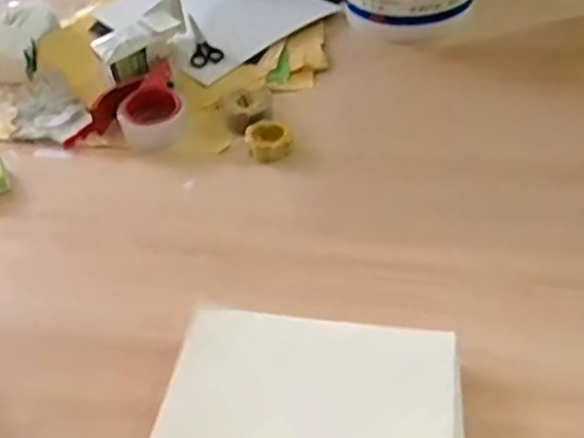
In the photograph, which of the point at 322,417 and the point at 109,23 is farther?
the point at 109,23

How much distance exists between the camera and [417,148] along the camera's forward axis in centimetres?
95.4

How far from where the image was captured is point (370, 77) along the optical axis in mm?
1071

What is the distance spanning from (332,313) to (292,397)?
0.172 m

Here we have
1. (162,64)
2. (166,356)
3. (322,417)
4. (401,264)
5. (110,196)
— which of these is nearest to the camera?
(322,417)

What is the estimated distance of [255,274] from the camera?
825mm

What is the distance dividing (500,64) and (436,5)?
138 mm

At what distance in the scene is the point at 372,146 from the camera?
3.160ft

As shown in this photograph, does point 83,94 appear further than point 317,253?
Yes

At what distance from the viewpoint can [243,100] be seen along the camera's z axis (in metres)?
1.012

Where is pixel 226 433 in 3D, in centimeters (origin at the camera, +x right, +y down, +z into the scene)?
(-5.5, 18.2, 60.7)

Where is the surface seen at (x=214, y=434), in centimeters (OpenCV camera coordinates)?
(-6.6, 18.4, 60.9)

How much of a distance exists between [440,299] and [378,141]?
0.889ft

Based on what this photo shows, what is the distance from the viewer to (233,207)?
0.895 m

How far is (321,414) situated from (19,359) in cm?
32.2

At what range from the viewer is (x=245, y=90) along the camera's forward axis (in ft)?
3.364

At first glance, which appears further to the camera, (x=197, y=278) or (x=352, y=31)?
(x=352, y=31)

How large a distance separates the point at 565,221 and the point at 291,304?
332 mm

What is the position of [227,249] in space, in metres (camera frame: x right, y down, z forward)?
(-0.076, 0.036, 0.845)

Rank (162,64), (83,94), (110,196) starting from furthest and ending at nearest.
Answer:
(83,94) > (162,64) > (110,196)

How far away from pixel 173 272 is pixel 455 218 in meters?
0.341

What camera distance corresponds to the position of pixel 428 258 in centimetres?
82.3

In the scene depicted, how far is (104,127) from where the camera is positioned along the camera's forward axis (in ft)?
3.356
